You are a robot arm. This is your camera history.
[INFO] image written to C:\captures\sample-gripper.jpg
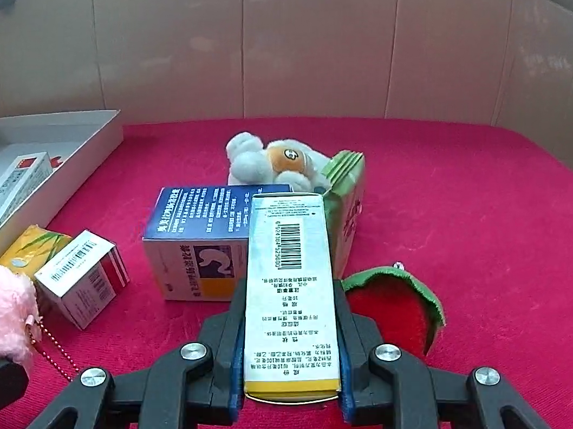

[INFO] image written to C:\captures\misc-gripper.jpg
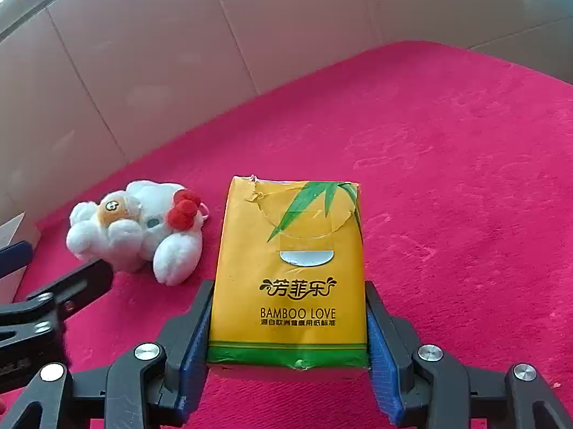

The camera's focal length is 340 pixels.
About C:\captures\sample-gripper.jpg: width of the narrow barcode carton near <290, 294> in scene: 0.025 m
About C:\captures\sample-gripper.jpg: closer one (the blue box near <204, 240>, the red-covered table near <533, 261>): the blue box
